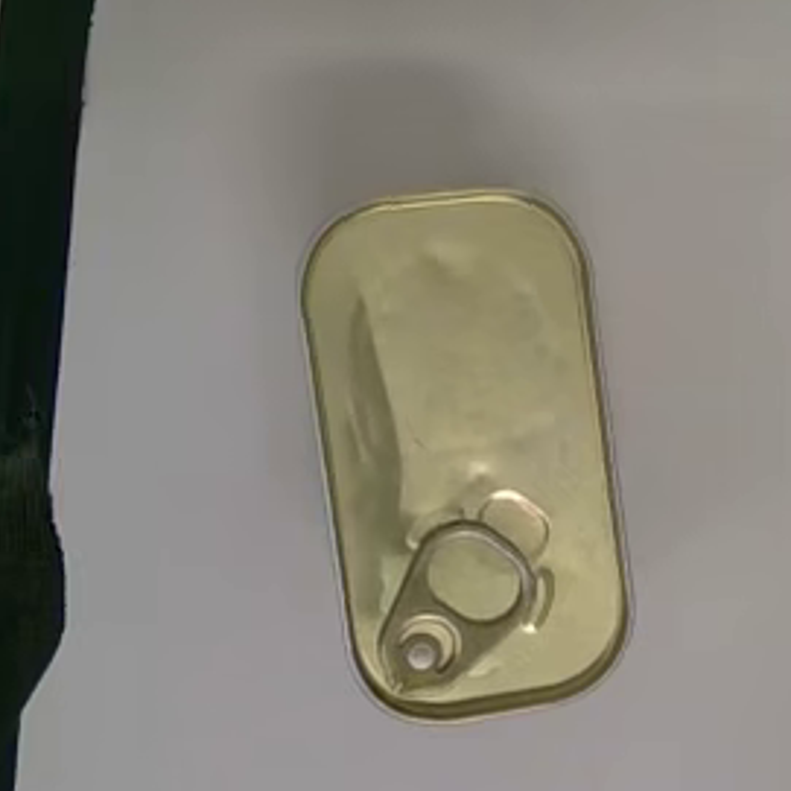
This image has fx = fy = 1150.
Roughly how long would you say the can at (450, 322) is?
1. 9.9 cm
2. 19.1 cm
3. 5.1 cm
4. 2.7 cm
1.
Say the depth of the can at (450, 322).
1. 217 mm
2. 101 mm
1.
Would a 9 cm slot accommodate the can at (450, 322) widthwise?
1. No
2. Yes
2.
